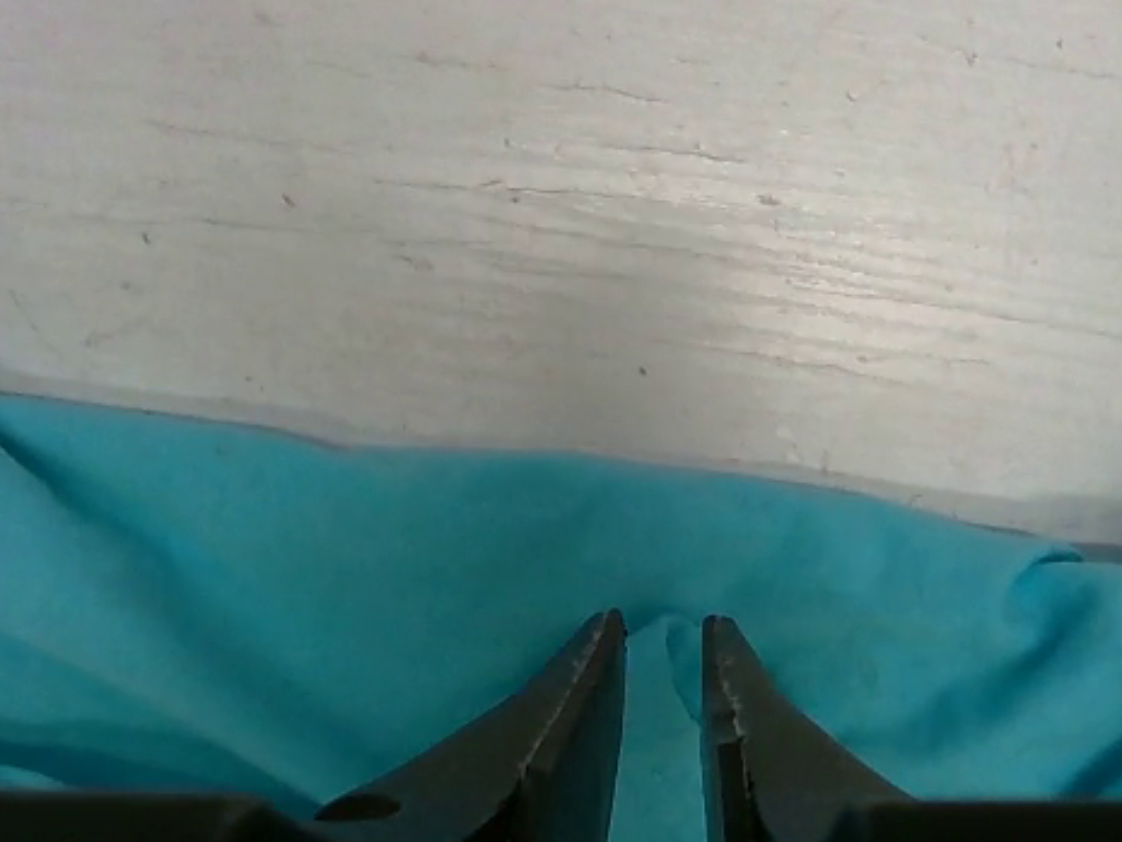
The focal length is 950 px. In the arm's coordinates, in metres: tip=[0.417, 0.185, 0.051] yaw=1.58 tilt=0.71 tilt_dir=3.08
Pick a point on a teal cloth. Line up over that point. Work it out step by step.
Teal cloth: pixel (177, 604)
Where the gripper would land: (658, 604)
Offset right in the image: about -0.083 m
Offset up in the image: about 0.002 m
Image right, in the arm's axes = (cos(yaw), sin(yaw)) = (cos(1.58), sin(1.58)) = (-0.009, 1.000)
Image up, in the arm's axes = (-sin(yaw), cos(yaw)) = (-1.000, -0.009)
Move = offset right * image right + offset up * image up = -0.083 * (-0.009, 1.000) + 0.002 * (-1.000, -0.009) = (-0.001, -0.083) m
New position = tip + move = (0.417, 0.185) + (-0.001, -0.083) = (0.416, 0.102) m
Distance to move = sqrt((-0.001)^2 + (-0.083)^2) = 0.083 m
Lined up already (within 0.02 m)? 0.083 >= 0.02, so no
